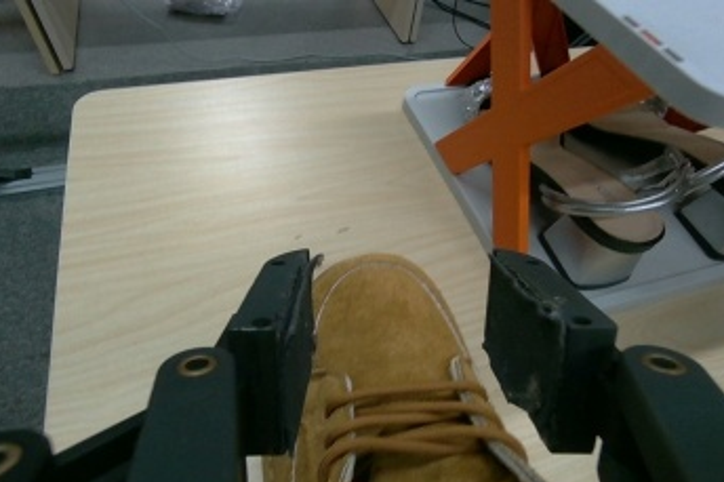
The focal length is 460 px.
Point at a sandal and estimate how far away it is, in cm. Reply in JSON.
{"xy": [607, 228], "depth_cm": 27.5}
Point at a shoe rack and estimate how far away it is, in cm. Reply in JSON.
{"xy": [581, 87], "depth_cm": 22.3}
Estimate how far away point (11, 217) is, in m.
1.077
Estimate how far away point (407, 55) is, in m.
1.677
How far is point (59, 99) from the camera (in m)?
1.348
